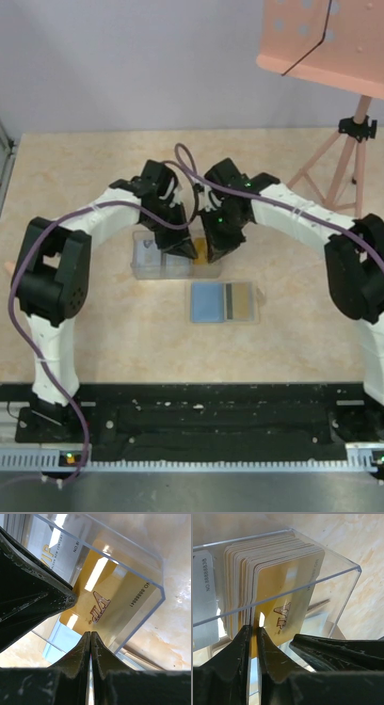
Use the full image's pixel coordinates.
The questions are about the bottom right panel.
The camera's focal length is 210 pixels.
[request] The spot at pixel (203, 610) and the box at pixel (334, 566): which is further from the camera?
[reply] The box at pixel (334, 566)
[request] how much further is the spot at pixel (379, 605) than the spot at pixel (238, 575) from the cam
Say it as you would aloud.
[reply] Twenty-eight centimetres
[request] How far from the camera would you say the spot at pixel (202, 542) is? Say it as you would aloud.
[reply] Twelve centimetres
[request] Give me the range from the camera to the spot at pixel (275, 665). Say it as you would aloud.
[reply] Eight centimetres
